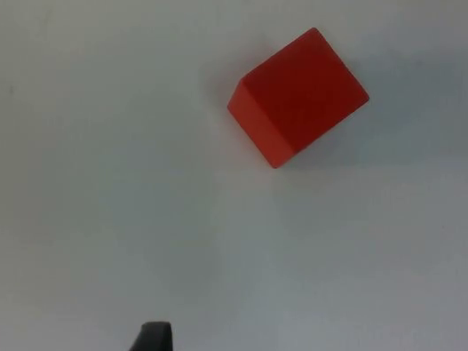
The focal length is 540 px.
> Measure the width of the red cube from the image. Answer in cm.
6.5 centimeters
